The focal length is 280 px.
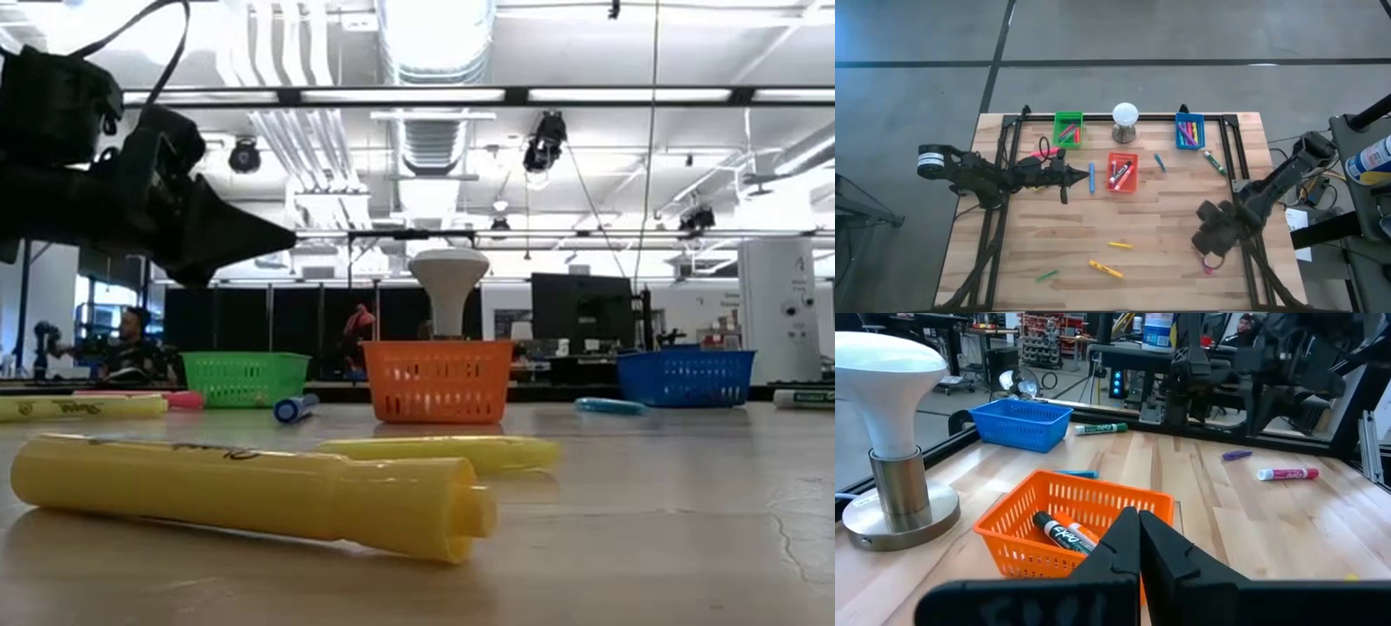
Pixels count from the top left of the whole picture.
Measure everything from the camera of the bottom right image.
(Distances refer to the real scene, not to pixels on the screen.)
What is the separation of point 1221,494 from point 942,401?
147.70 inches

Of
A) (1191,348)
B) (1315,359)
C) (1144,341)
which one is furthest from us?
(1144,341)

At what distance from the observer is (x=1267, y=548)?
0.312 m

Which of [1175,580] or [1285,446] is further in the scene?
[1285,446]

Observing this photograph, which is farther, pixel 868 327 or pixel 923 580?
pixel 868 327

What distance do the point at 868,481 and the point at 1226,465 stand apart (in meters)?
0.522

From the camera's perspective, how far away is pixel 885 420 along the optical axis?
0.233 m

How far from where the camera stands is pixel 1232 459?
53.7 centimetres

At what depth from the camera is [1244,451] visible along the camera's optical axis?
55.6cm

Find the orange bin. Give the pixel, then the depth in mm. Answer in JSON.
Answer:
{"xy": [1071, 517], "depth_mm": 298}

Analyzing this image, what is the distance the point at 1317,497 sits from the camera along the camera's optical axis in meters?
0.433

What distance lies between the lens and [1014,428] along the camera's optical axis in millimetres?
464

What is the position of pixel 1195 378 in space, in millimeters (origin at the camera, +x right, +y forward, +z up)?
(157, 553, 184)

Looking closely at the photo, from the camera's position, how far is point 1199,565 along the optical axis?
64mm

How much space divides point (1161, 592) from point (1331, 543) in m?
0.361

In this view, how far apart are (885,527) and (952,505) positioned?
0.059 meters

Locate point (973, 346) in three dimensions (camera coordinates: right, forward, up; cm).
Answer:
(-198.8, 388.0, 173.5)

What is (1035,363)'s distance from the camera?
447.3 centimetres
